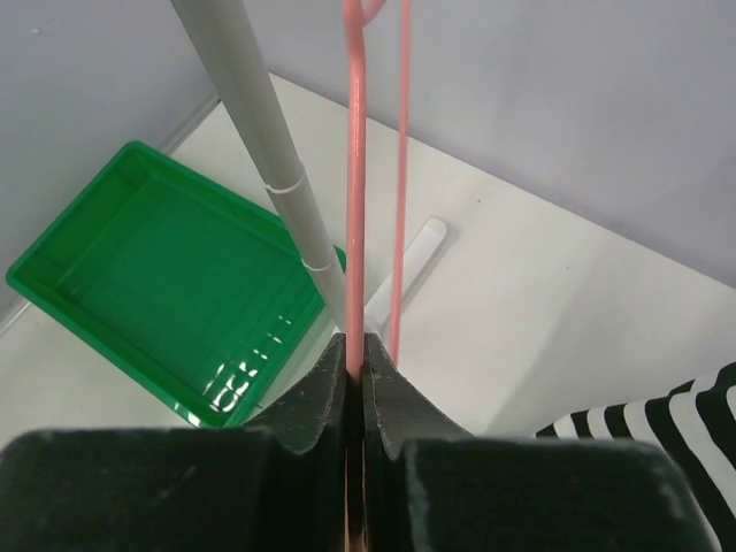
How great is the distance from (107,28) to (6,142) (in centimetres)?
19.6

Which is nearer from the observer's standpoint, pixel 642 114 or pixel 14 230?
pixel 642 114

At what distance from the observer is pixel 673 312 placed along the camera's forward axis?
0.524 m

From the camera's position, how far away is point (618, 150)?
47.7 centimetres

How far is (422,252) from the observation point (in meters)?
0.561

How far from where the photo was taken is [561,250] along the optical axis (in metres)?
0.567

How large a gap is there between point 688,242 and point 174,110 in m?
0.766

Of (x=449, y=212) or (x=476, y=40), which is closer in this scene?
(x=476, y=40)

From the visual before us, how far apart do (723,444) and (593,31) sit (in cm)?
34.0

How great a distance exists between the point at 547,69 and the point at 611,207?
200 millimetres

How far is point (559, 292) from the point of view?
1.792 feet

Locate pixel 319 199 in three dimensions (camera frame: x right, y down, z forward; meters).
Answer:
(-0.068, -0.112, 0.629)

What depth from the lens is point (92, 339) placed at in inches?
20.27

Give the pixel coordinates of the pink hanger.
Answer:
(355, 173)

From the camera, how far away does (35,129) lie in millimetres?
578

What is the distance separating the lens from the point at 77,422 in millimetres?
541

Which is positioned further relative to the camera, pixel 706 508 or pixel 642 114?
pixel 642 114

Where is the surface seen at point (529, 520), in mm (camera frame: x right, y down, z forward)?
(11, 16, 30)
